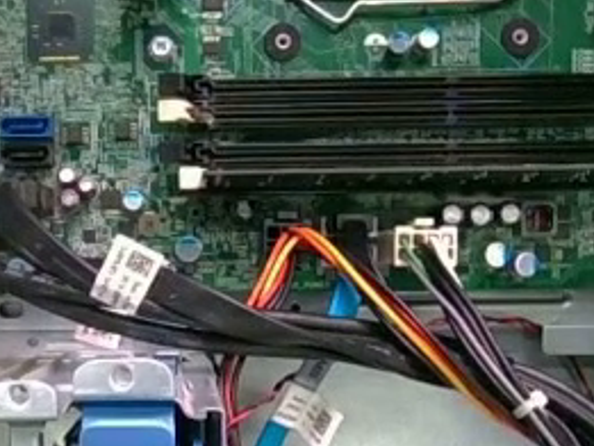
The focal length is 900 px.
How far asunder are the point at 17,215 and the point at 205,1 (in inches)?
4.09

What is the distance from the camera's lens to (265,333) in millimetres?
232

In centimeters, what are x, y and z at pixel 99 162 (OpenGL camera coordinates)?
(-6.4, 2.0, -29.2)

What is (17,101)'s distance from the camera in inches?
11.44

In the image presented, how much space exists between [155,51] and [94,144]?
3.5 cm

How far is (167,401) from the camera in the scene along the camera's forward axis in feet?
0.505

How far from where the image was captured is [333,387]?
0.315m

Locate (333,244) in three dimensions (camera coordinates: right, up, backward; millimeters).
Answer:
(10, -7, -264)

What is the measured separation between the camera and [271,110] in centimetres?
29.3

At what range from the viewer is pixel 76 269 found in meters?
0.227

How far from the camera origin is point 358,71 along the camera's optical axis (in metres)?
0.306

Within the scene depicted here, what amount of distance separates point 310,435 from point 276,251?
54 millimetres

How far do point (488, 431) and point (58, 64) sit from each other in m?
0.192

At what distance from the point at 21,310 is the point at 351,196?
0.379 feet

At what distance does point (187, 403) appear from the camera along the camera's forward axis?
0.516 ft

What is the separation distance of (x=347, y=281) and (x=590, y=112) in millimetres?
101

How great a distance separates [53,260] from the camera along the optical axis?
0.228 m

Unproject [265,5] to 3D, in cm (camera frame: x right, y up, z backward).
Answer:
(-1.1, 6.9, -30.4)
